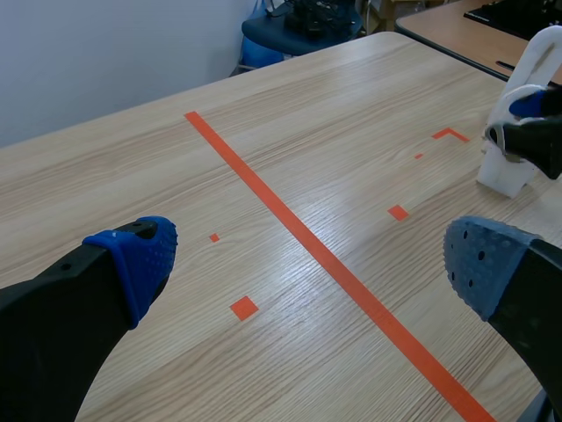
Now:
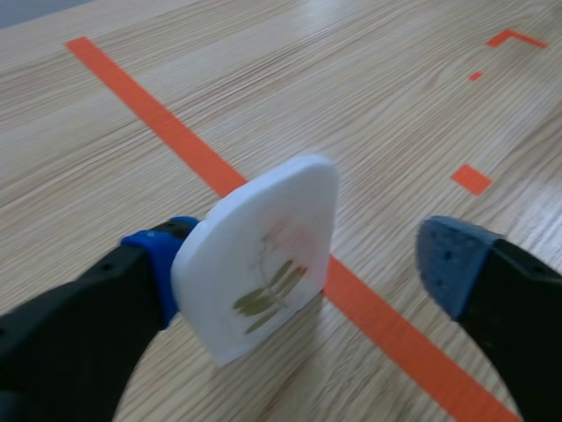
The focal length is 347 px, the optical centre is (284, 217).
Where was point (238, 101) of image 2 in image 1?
[280, 159]
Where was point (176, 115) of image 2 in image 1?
[247, 163]
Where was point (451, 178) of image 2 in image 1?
[388, 211]
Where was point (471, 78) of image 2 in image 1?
[415, 157]
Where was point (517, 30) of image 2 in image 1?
[454, 129]
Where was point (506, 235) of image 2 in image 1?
[407, 240]
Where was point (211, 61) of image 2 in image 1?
[266, 133]
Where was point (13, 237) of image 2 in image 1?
[169, 216]
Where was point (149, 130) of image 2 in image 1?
[232, 170]
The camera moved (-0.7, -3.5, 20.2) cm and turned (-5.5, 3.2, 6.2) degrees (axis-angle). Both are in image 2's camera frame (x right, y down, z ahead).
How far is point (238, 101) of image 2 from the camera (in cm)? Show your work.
In image 1: (280, 159)
Lens distortion: small
Without the rotation = (280, 159) rotated by (5.5, -3.2, -6.2) degrees = (252, 126)
Shift in y = 126 - 101 = 25 px
Pixels from centre = 126 - 217 = -91 px
Depth = (focal length * move down - pixels from centre * move ahead) / shift = (347 * (-3.5) - (-91) * 20.2) / 25 = (-1214.5 - (-1838.2)) / 25 = 623.7 / 25 = 24.9 cm
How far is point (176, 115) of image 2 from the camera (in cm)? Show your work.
In image 1: (247, 163)
Lens distortion: small
Without the rotation = (247, 163) rotated by (5.5, -3.2, -6.2) degrees = (219, 133)
Shift in x = 219 - 176 = 43 px
Pixels from centre = 219 - 284 = -65 px
Depth = (focal length * move right - pixels from centre * move ahead) / shift = (347 * (-0.7) - (-65) * 20.2) / 43 = (-242.9 - (-1313)) / 43 = 1070.1 / 43 = 24.9 cm
